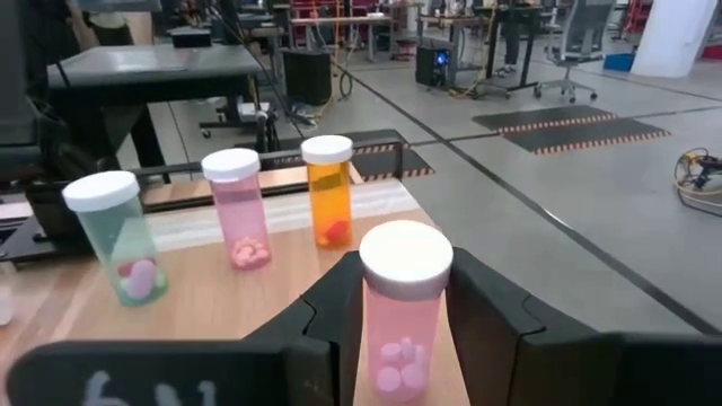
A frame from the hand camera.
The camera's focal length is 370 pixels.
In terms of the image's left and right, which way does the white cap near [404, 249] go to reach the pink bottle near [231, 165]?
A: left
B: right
A
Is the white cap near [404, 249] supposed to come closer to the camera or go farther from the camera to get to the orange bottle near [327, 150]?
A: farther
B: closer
A
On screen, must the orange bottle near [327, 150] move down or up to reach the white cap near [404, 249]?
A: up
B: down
B
